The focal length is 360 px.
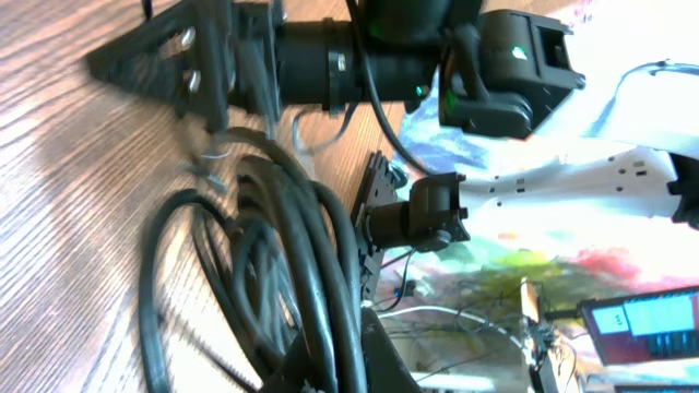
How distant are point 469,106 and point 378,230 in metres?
0.28

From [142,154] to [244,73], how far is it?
0.16m

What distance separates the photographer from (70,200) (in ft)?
0.83

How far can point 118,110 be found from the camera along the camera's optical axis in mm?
293

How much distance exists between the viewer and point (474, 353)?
5.681 feet

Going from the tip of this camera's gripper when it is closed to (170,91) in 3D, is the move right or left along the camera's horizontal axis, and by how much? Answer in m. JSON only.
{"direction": "left", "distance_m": 0.096}

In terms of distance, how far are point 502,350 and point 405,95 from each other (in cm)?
162.0

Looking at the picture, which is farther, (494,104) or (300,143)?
(300,143)

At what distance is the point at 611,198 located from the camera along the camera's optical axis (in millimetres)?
353

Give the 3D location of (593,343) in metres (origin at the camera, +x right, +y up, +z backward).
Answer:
(1.002, -0.602, -1.448)

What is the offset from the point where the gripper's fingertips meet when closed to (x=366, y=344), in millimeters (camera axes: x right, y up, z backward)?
(4, 4, 25)

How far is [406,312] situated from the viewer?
5.778ft

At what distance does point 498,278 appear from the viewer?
5.072 ft

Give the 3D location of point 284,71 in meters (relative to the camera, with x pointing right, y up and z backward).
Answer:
(-0.041, 0.078, -0.220)

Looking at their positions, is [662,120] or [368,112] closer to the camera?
[662,120]

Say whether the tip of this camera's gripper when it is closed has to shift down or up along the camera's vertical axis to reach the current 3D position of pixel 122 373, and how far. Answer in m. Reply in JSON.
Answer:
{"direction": "down", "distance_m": 0.096}

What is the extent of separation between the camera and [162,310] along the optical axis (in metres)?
0.29

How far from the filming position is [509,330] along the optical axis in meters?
1.38

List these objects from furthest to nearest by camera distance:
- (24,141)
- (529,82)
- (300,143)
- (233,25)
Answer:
(300,143), (24,141), (529,82), (233,25)

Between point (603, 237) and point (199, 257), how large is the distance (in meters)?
1.36

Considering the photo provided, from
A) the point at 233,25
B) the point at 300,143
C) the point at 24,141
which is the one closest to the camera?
the point at 233,25

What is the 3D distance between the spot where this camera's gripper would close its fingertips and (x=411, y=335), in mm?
1921

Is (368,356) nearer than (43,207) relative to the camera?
Yes

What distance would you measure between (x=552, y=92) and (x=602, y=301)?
1.47 meters

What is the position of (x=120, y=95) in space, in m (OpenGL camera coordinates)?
(-0.194, 0.086, -0.296)

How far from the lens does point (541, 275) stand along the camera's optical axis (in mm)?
1460

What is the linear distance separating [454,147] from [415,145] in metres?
0.12
